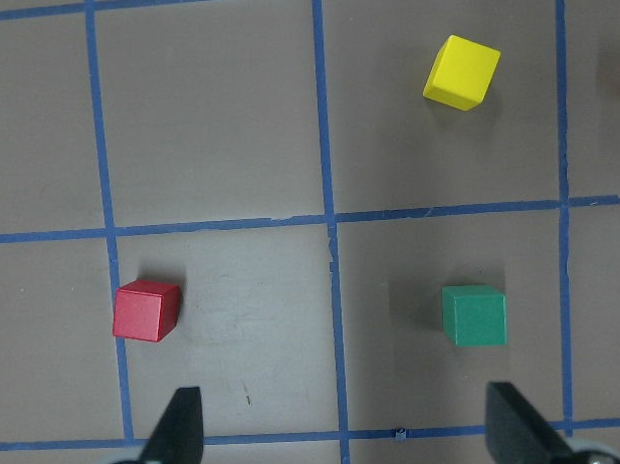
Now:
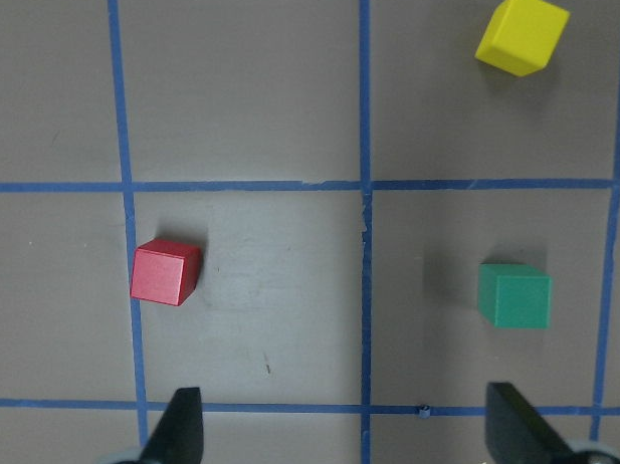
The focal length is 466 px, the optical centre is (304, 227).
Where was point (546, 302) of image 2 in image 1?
[503, 320]
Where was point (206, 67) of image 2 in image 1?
[178, 120]
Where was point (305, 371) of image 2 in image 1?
[285, 399]
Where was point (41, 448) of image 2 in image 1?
out of view
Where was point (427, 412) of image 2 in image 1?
[403, 434]
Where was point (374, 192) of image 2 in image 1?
[338, 224]
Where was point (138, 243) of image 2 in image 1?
[121, 284]
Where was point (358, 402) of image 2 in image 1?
[336, 428]
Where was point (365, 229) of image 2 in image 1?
[331, 260]
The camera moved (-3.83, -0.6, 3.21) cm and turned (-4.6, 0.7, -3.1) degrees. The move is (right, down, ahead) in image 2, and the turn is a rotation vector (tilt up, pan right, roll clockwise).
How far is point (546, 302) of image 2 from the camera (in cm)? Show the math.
Match in image 1: (503, 320)
Lens distortion: small
Without the rotation = (503, 320) rotated by (4.6, -0.7, 3.1) degrees = (489, 291)
Disparity in x = 489 − 546 = -57 px
Pixels from centre = 489 − 304 = 185 px
Depth = (focal length × move right − pixels from centre × move ahead) / disparity = (466 × (-3.83) − 185 × 3.21) / (-57) = (-1784.78 − 593.85) / (-57) = -2378.63 / (-57) = 41.7 cm
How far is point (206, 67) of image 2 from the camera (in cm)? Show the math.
Match in image 1: (178, 120)
Lens distortion: small
Without the rotation = (178, 120) rotated by (4.6, -0.7, 3.1) degrees = (176, 72)
Disparity in x = 176 − 206 = -30 px
Pixels from centre = 176 − 304 = -128 px
Depth = (focal length × move right − pixels from centre × move ahead) / disparity = (466 × (-3.83) − (-128) × 3.21) / (-30) = (-1784.78 − (-410.88)) / (-30) = -1373.9 / (-30) = 45.8 cm
